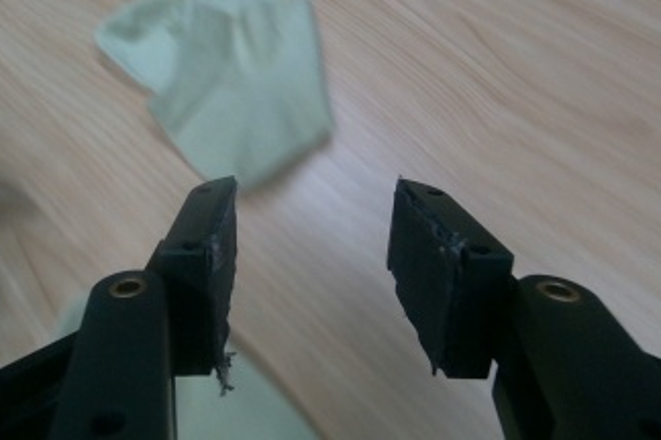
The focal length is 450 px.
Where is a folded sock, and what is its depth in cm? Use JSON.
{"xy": [233, 82], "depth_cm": 20.2}
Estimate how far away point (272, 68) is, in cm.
20.6
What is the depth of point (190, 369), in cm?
8.0
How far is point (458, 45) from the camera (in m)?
0.22
